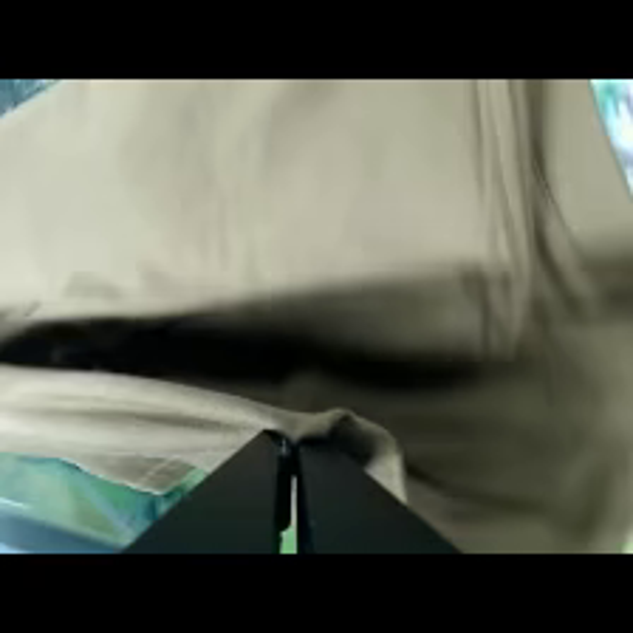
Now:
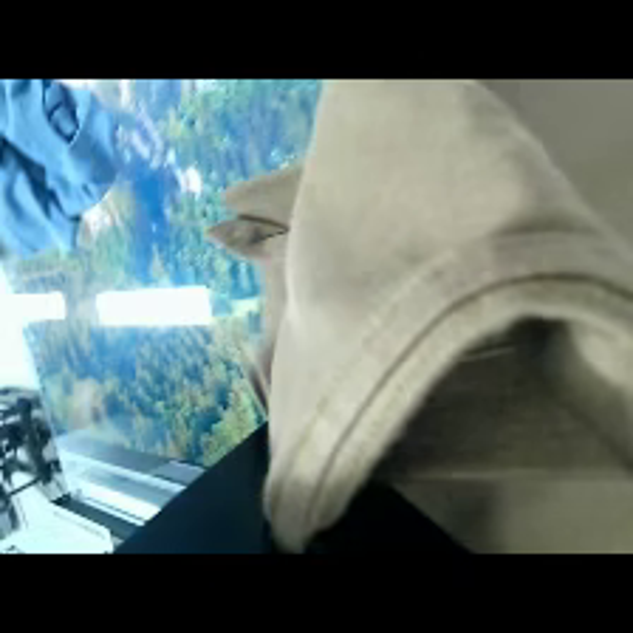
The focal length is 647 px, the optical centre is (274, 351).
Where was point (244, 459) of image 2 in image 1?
on the gripper
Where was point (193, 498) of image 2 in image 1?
on the gripper
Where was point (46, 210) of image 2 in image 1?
out of view
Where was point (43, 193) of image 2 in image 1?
out of view
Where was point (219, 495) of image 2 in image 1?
on the gripper
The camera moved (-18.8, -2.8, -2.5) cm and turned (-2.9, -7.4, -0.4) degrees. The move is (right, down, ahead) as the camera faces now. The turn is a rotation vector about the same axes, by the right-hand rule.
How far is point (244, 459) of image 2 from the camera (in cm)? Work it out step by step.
Same point in image 1: it moves with the camera, so can't triangulate
Estimated depth ≈ 13.6 cm
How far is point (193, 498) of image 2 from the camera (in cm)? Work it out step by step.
Same point in image 1: it moves with the camera, so can't triangulate
Estimated depth ≈ 11.7 cm
